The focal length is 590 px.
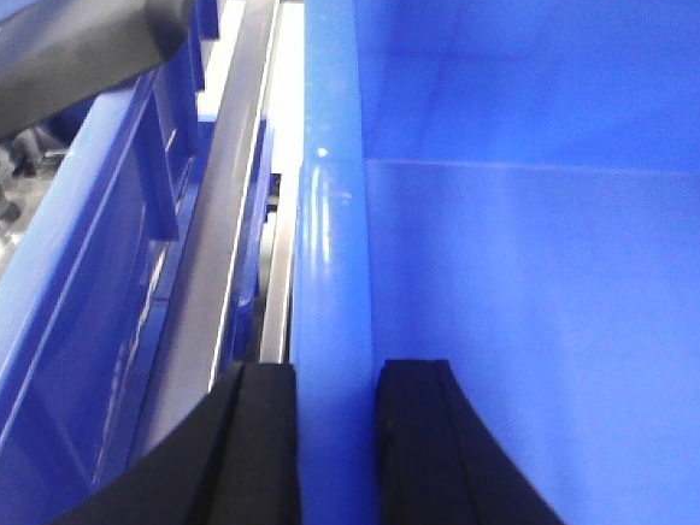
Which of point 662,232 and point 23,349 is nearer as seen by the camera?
point 23,349

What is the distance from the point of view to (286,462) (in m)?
0.084

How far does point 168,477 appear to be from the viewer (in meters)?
0.075

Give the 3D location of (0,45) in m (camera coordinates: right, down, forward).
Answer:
(-0.193, -0.120, 0.320)

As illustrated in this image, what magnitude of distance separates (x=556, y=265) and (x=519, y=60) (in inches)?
4.25

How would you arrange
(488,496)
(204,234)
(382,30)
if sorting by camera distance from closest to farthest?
(488,496) < (382,30) < (204,234)

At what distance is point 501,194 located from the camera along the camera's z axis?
1.109ft

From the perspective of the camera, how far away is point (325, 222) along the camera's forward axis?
13.3 centimetres

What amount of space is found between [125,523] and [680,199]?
356 millimetres

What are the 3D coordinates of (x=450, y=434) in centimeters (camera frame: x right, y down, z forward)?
(1.4, 2.5, 8.8)

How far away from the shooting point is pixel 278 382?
10.1 cm

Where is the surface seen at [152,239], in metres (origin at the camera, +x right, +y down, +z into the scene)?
(-0.122, -0.014, 0.366)

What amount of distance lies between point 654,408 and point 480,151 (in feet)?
0.507

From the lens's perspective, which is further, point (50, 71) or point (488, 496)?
point (50, 71)

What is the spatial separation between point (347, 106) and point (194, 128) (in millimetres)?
325

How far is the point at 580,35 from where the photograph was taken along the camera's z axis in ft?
0.874

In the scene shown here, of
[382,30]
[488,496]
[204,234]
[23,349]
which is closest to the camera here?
[488,496]

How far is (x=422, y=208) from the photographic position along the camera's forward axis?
1.089ft

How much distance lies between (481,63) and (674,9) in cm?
8.3

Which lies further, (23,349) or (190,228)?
(190,228)

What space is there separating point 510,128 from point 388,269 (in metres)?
0.098

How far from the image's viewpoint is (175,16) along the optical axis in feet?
0.857

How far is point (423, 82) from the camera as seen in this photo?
0.292m
